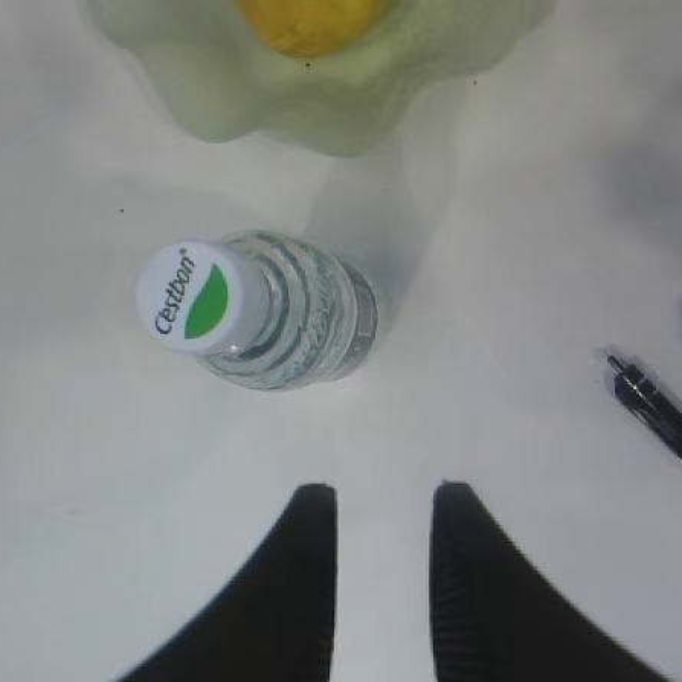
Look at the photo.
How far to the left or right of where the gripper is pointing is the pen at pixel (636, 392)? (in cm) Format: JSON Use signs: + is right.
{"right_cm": 12.0}
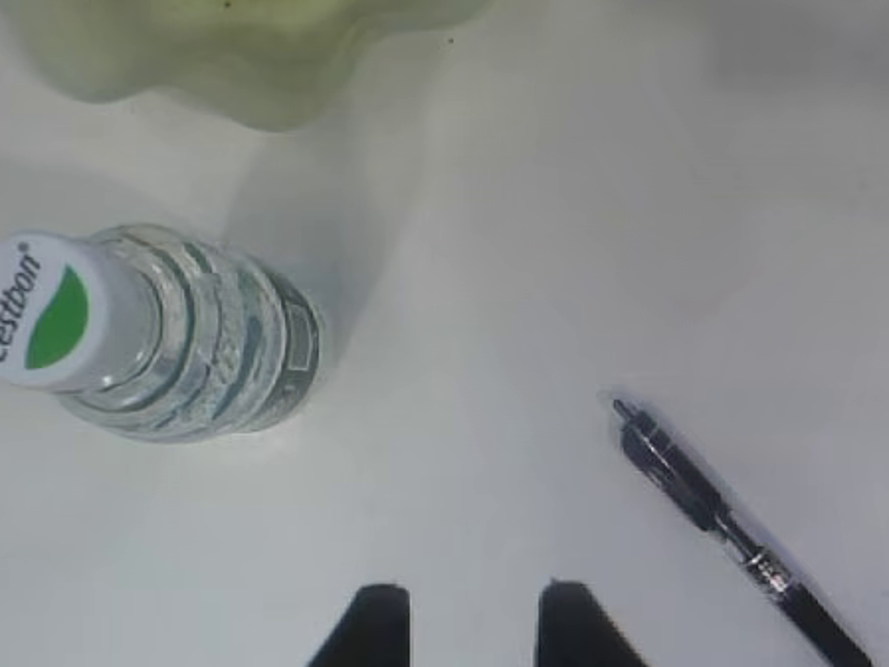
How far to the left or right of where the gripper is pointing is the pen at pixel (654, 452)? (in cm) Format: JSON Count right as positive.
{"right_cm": 6.9}
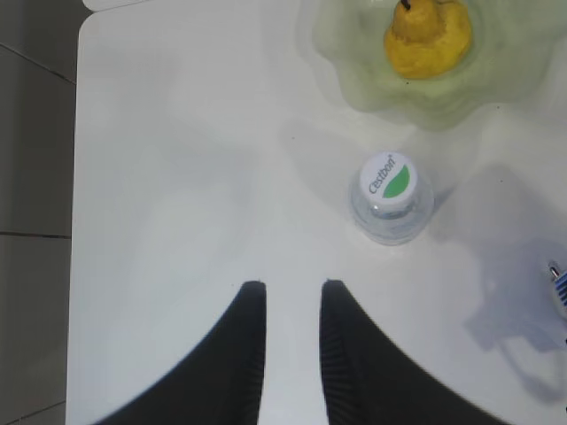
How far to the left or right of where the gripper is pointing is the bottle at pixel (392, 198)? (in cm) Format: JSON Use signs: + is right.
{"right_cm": 5.7}
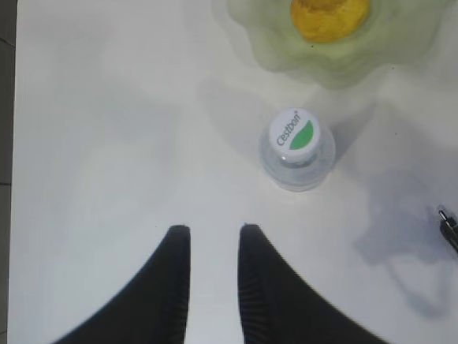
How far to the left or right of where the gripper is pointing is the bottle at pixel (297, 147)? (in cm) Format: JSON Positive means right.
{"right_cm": 5.3}
